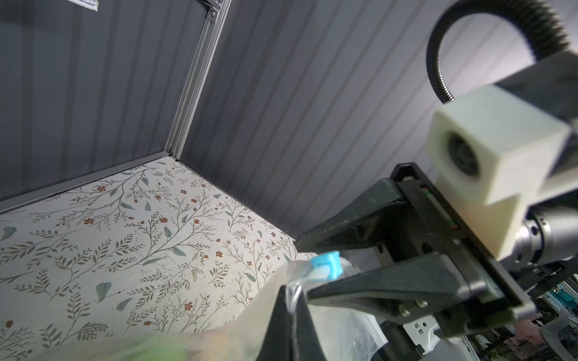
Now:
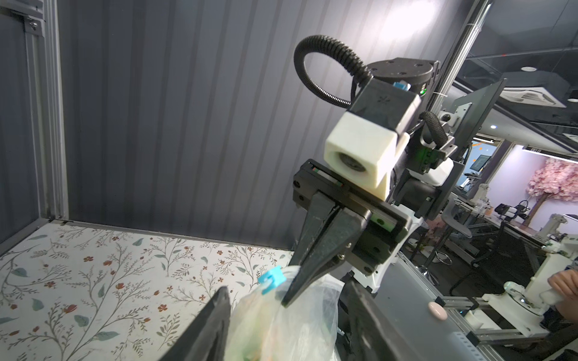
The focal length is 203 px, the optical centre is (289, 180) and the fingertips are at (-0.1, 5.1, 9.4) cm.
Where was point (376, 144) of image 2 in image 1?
[521, 131]
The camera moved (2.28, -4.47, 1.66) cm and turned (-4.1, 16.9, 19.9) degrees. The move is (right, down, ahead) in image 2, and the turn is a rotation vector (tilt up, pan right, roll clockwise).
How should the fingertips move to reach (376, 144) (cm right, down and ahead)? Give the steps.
Same point in image 1: (521, 131)
Lens distortion: small
Corrected for the turn = (521, 131) rotated by (4.1, -16.9, -19.9) degrees = (396, 75)
Disparity in y = 75 - 144 = -69 px
Pixels from centre = 75 - 180 = -105 px
Depth = (focal length * move down - pixels from centre * move ahead) / disparity = (203 * (-4.47) - (-105) * 1.66) / (-69) = (-907.41 - (-174.3)) / (-69) = -733.11 / (-69) = 10.6 cm
Right of the camera = (x - centre x) * depth / focal length = (376 - 289) * 10.6 / 203 = 4.5 cm
Down from the camera = (y - centre y) * depth / focal length = (144 - 180) * 10.6 / 203 = -1.9 cm
Offset = (right, down, depth) - fingertips = (4.5, -1.9, 10.6) - (-0.1, 5.1, 9.4) = (4.6, -7.0, 1.2) cm
Would closing now pinch that exact spot? no
